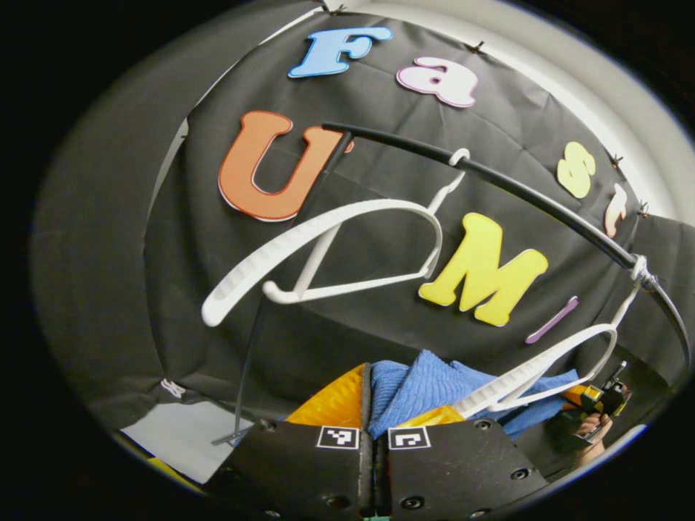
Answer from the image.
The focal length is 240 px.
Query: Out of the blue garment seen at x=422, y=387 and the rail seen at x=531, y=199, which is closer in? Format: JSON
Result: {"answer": "blue garment"}
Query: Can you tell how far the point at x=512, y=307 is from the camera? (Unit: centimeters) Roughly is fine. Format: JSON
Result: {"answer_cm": 53}
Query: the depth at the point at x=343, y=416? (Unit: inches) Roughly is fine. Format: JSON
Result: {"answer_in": 3}
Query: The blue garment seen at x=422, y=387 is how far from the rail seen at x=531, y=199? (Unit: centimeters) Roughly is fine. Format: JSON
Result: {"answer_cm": 20}
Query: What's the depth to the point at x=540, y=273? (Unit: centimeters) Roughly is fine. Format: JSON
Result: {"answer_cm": 49}
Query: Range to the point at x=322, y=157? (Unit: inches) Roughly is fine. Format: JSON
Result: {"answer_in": 18}
